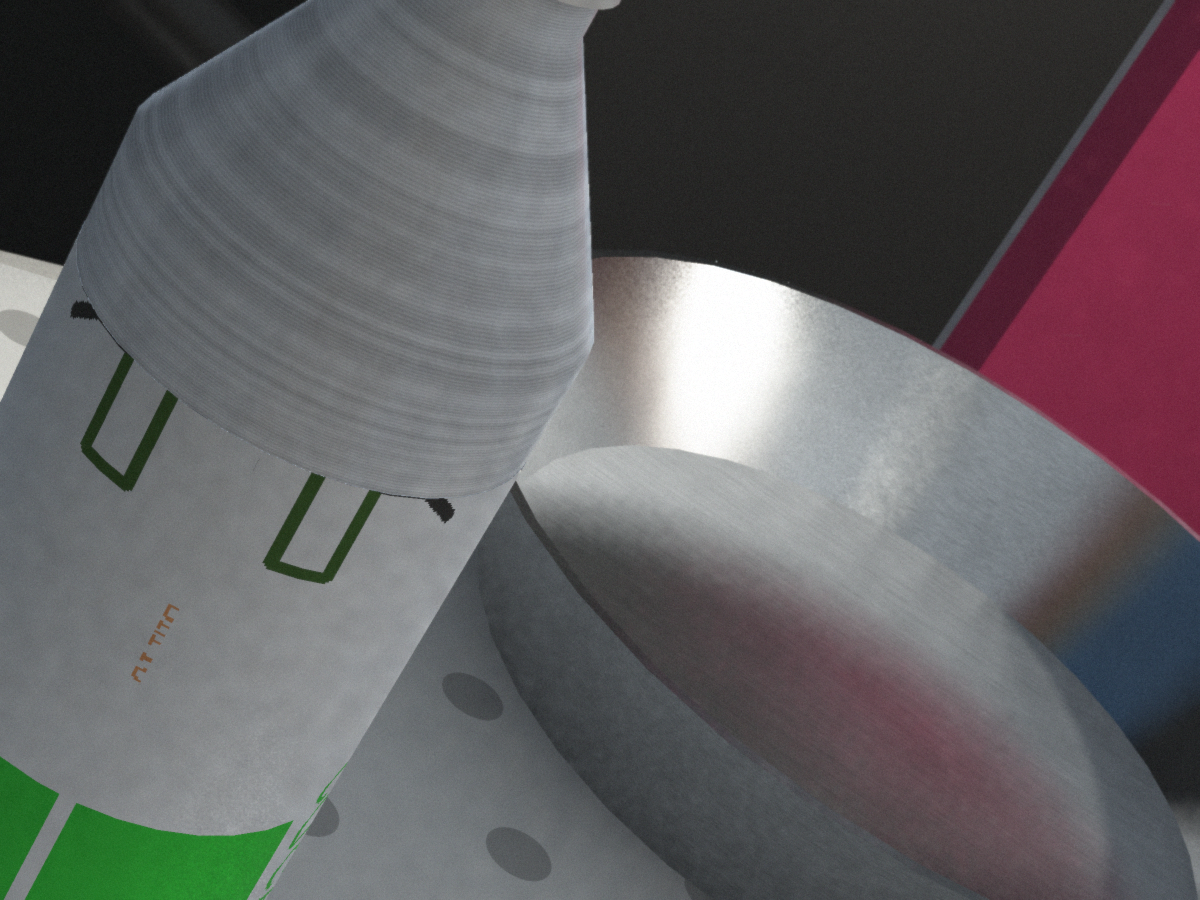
the point at (x=248, y=478) or the point at (x=597, y=89) farther away: point at (x=597, y=89)
the point at (x=618, y=462) depth (from camera) (mm): 614
depth to the point at (x=54, y=590) (mm): 336
depth of the point at (x=105, y=468) (mm): 327
nearest to cam (the point at (x=1133, y=458)|the point at (x=698, y=588)): point at (x=698, y=588)
